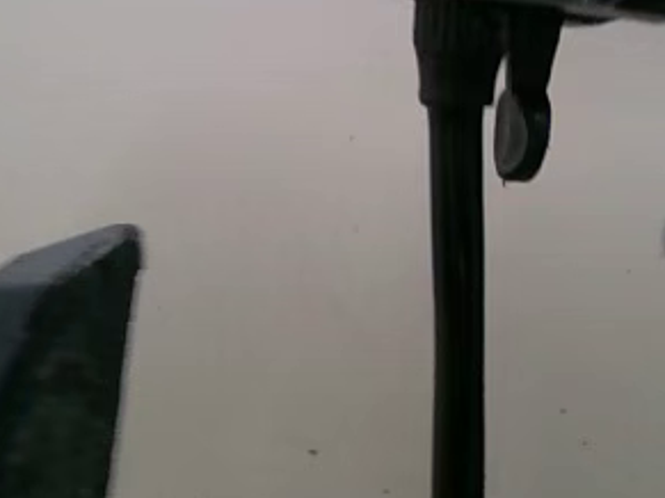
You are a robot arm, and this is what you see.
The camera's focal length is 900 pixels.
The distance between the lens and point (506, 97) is 11.2 cm.
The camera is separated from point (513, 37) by 10.5 cm.
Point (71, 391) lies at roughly 7.7 cm from the camera.
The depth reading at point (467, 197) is 10.8 cm.
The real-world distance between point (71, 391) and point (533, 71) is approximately 6.4 cm.
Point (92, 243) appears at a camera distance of 9.7 cm.
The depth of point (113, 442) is 9.2 cm.
